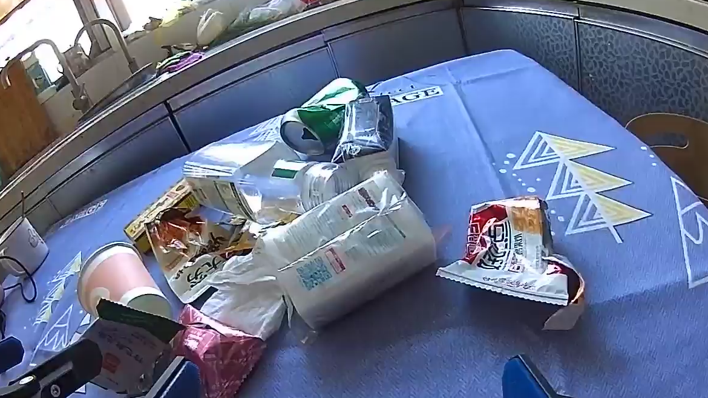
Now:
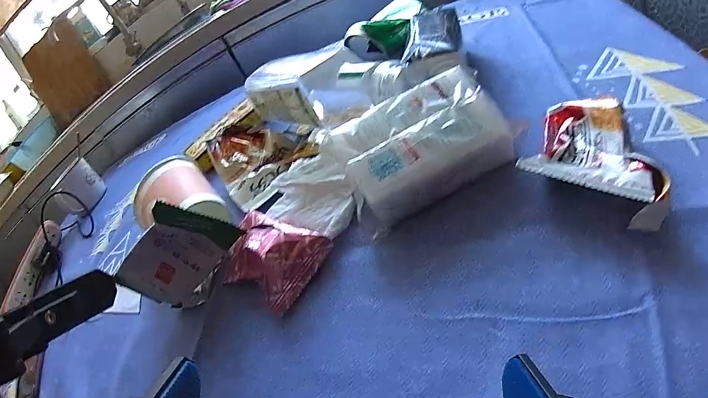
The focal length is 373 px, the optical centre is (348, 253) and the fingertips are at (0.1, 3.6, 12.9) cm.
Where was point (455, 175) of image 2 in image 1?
[380, 283]
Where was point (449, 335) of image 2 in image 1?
out of view
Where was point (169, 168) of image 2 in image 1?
[111, 254]
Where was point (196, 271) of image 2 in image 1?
[139, 362]
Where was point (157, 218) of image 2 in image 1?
[101, 314]
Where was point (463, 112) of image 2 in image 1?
[388, 221]
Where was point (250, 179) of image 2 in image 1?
[187, 269]
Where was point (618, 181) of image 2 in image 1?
[534, 286]
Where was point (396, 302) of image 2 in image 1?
out of view
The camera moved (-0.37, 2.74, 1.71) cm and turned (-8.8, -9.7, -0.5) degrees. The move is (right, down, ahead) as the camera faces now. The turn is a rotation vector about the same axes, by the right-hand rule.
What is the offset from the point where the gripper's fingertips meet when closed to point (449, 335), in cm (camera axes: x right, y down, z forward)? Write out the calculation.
Same point in image 1: out of view, so can't triangulate
Depth by eye ≈ 16.7 cm
Right of the camera ≈ 4.7 cm
Down from the camera ≈ 3.8 cm
Offset = (right, down, depth) - fingertips = (4.7, 3.8, 16.7) - (0.1, 3.6, 12.9) = (4.6, 0.2, 3.8) cm
Between the fingers? no
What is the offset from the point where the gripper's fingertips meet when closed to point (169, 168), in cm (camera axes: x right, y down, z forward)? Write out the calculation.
Same point in image 1: (111, 254)
Lens distortion: too large to triangulate
Depth by eye ≈ 28.4 cm
Right of the camera ≈ -15.2 cm
Down from the camera ≈ -7.2 cm
Offset = (right, down, depth) - fingertips = (-15.2, -7.2, 28.4) - (0.1, 3.6, 12.9) = (-15.3, -10.8, 15.5) cm
Between the fingers? no
